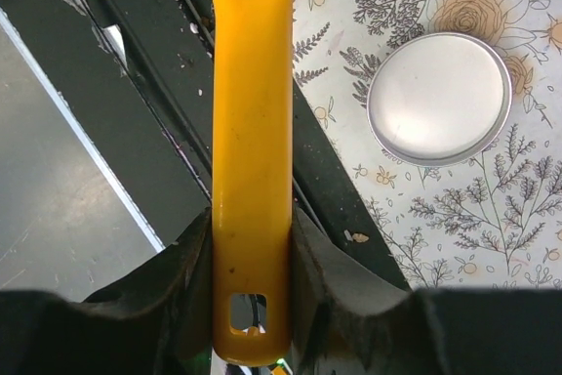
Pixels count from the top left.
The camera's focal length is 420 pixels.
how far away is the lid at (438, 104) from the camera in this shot It's 27.1 centimetres away.
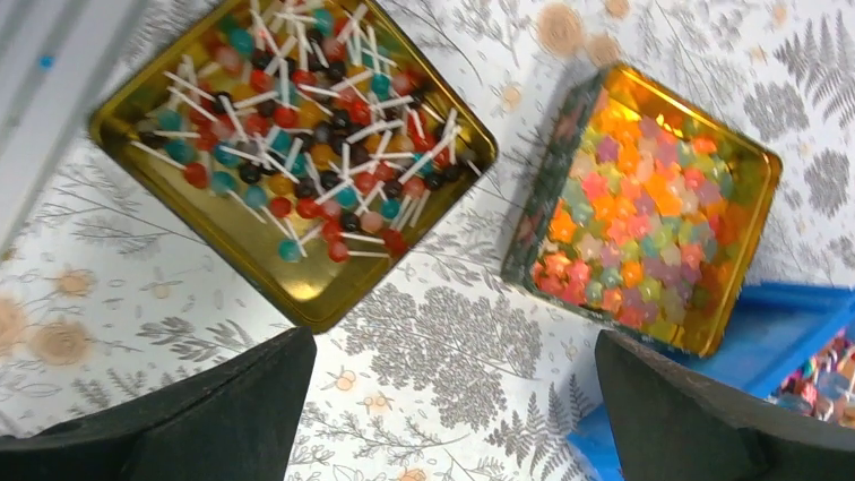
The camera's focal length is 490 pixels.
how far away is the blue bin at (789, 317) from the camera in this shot It's 35.6 centimetres away.
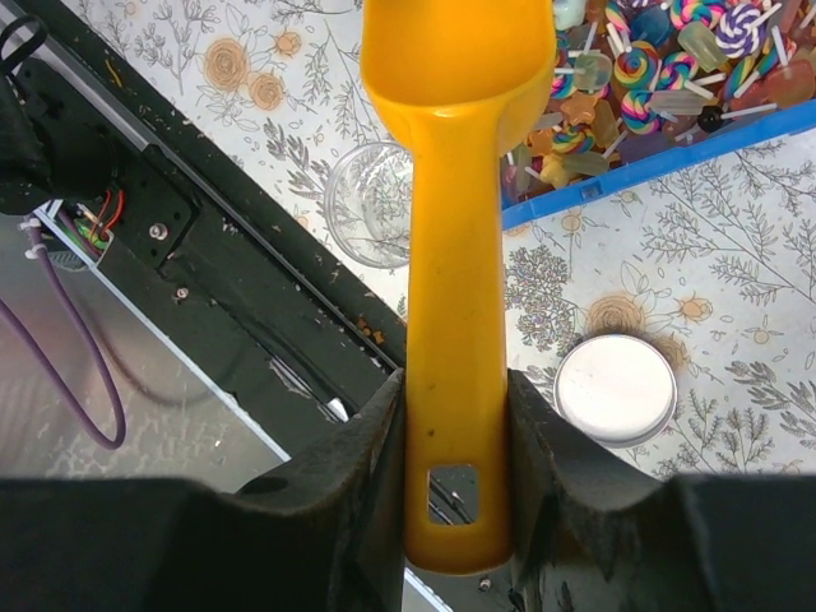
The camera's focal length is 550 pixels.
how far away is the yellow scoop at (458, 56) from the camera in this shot It's 12.4 centimetres away.
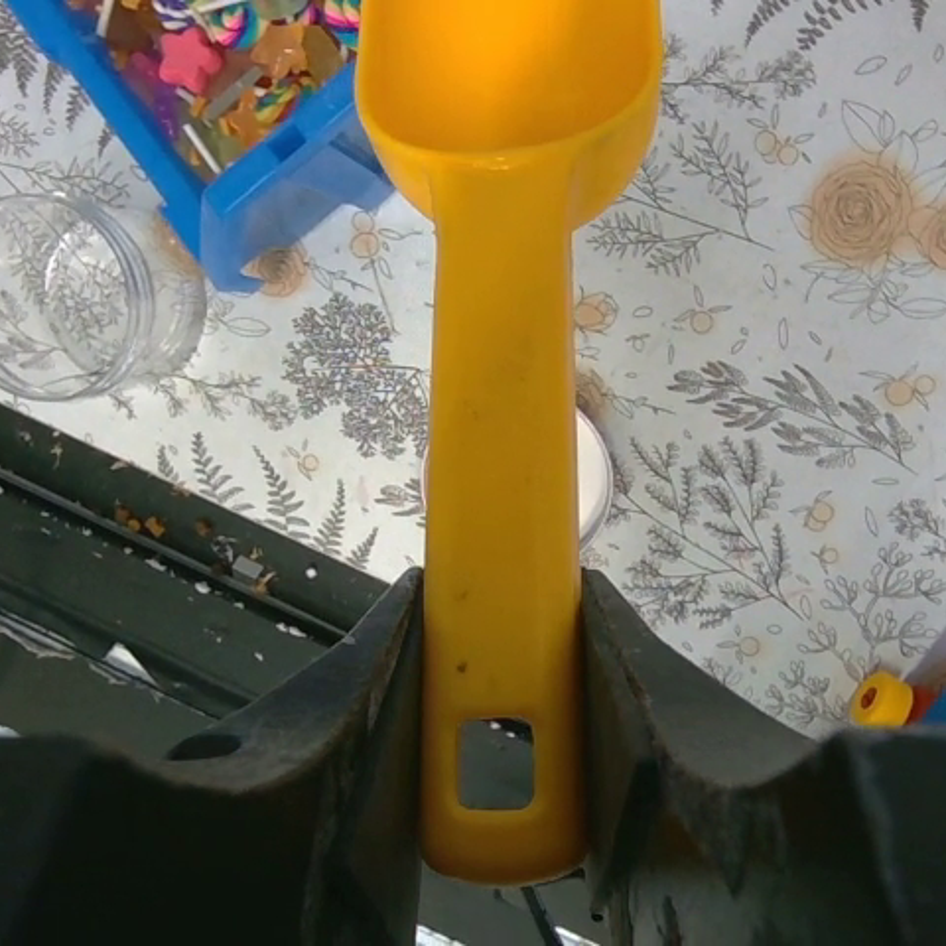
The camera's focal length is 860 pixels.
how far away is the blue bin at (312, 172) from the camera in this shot It's 28.8 centimetres away.
